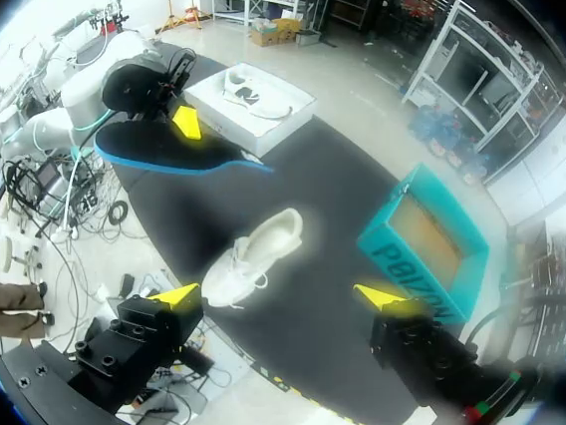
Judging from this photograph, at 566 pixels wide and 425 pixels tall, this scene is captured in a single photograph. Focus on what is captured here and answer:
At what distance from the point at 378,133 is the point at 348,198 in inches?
66.38

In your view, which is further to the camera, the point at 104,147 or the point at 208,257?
the point at 208,257

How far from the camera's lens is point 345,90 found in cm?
213.9

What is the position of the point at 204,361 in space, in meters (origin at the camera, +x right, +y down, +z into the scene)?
(-0.416, 0.802, 0.866)

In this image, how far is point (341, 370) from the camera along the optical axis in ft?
1.362

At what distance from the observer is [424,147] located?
1.934 m

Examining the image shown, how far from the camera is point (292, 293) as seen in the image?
0.487 meters

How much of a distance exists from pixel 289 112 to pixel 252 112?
13.4 centimetres

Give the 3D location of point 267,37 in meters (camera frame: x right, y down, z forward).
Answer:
(-0.216, -2.588, 2.314)

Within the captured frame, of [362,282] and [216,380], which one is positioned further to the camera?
[216,380]

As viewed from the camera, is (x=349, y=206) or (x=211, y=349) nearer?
(x=349, y=206)

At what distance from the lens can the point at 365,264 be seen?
1.754ft

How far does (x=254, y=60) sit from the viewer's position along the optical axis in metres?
2.244

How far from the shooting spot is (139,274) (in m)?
1.099

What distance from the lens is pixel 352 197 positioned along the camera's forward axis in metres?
0.612

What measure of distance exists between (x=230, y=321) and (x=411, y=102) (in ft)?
10.684

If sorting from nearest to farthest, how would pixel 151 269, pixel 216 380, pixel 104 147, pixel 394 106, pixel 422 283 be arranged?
pixel 104 147, pixel 422 283, pixel 216 380, pixel 151 269, pixel 394 106

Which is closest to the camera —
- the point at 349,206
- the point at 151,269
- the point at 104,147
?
the point at 104,147

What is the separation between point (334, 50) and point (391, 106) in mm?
1524

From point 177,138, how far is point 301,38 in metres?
3.506

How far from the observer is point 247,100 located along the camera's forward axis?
671 mm

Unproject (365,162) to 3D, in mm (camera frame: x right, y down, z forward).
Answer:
(284, -173, 674)

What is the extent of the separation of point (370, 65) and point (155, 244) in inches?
145.44
